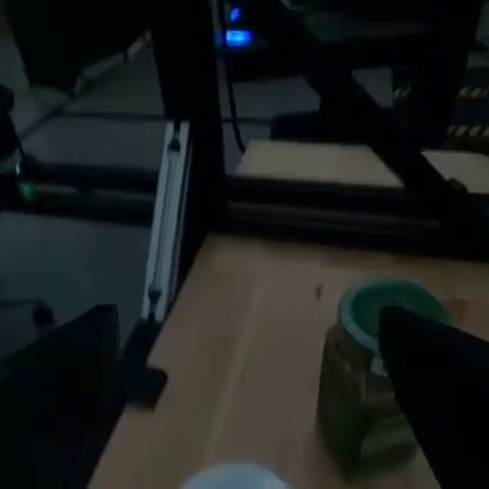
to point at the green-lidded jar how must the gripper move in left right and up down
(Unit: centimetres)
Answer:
5.3 centimeters right, 8.1 centimeters down
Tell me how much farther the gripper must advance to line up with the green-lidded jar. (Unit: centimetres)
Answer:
5.8 centimeters
